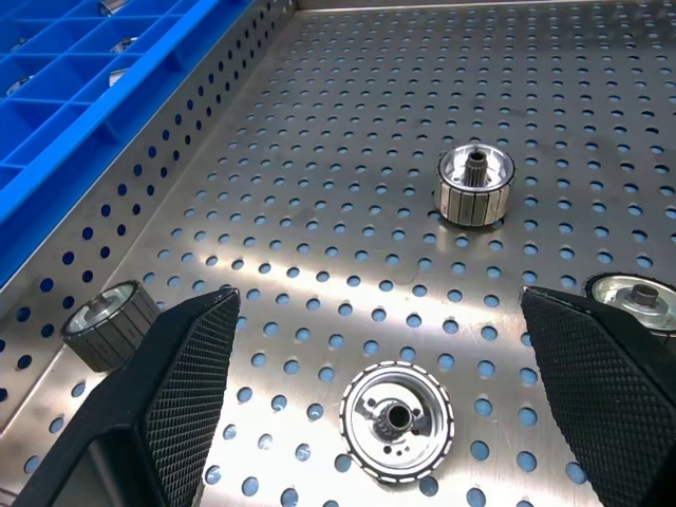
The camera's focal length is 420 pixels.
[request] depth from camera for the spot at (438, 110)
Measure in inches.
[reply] 11.8 inches.
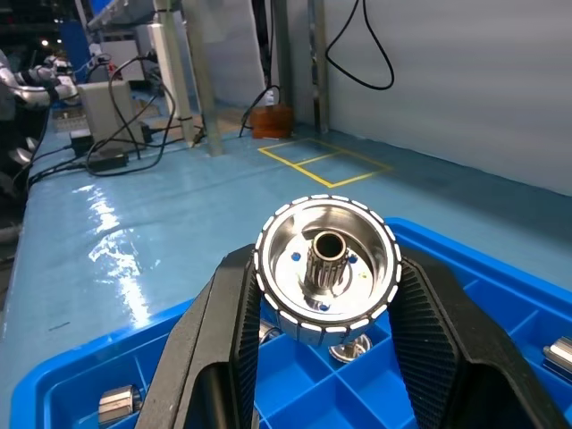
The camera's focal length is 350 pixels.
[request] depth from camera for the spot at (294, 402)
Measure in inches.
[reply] 8.6 inches.
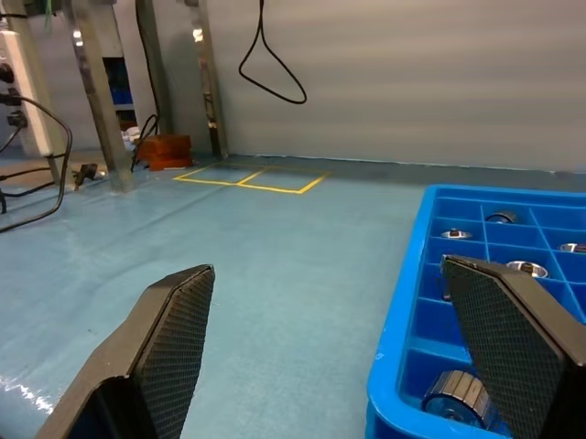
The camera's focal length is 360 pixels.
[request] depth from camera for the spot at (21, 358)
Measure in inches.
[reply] 11.1 inches.
